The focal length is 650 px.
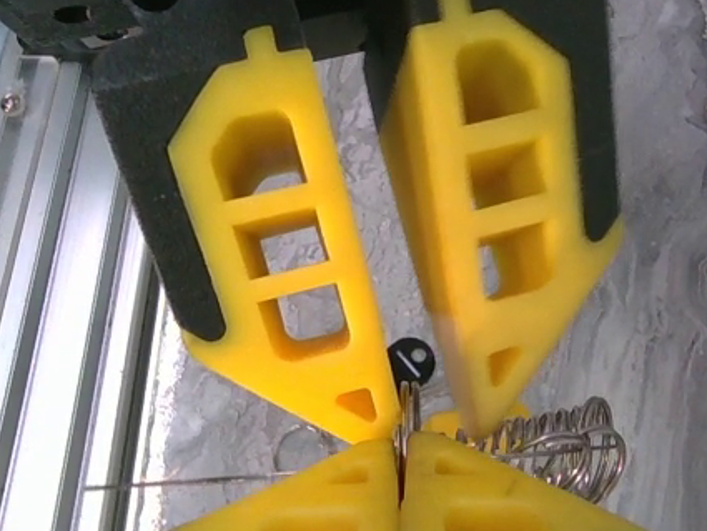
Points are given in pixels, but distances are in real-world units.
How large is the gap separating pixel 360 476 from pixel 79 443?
9.14 inches

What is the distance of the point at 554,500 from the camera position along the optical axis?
0.07m

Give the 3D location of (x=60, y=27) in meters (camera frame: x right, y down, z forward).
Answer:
(-0.045, -0.037, 0.100)

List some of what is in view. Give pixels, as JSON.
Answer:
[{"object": "keyring", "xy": [403, 411]}]

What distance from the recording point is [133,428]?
0.28 metres

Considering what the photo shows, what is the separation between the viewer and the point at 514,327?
9.3 cm

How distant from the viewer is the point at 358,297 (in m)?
0.09

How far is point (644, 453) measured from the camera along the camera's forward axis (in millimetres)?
271

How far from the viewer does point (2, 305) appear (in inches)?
11.73

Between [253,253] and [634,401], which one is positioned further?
[634,401]

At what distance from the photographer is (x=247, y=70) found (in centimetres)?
7.9

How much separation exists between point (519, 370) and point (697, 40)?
1.045 feet

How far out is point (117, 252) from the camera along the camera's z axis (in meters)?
0.30

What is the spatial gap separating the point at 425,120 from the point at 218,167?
0.090ft

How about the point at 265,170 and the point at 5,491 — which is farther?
the point at 5,491

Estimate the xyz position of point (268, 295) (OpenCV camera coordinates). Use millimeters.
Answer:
(-11, 4, 87)

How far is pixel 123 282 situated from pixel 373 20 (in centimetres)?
22.4
